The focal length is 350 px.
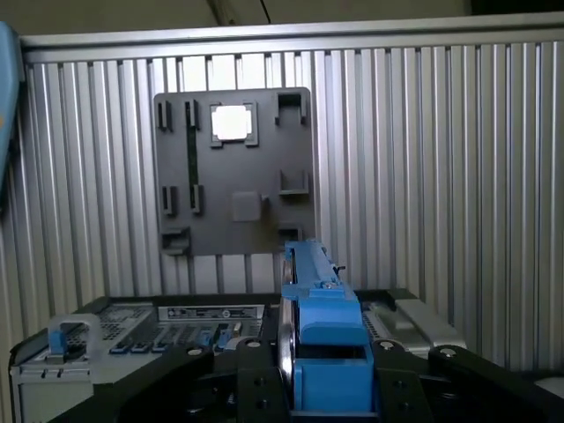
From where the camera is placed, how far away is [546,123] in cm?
46.2

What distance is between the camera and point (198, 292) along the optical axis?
475 mm

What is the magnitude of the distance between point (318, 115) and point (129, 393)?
16.86 inches

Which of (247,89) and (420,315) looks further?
(247,89)

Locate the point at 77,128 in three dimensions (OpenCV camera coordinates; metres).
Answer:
(-0.278, -0.115, 0.463)

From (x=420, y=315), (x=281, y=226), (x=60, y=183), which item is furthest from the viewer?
(x=60, y=183)

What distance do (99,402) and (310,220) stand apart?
39.8cm

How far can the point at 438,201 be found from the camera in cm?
46.8

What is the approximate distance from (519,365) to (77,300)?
2.065ft

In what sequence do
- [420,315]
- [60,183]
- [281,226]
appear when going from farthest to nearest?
[60,183]
[281,226]
[420,315]

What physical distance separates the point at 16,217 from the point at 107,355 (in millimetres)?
281

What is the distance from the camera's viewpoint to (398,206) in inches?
18.39

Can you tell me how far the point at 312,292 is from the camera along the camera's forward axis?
109 millimetres

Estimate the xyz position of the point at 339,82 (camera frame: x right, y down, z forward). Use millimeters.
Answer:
(75, -175, 459)

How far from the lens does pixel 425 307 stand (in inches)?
15.40

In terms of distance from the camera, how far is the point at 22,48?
0.46m

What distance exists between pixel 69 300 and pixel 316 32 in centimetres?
49.8

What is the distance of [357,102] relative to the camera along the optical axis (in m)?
0.46

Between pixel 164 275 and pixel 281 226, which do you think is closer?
pixel 281 226

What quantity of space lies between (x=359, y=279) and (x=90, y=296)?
37.3 cm

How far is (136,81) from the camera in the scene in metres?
0.46

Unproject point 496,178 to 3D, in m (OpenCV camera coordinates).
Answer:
(0.289, -0.048, 0.465)

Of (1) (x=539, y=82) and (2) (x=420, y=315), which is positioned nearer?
(2) (x=420, y=315)
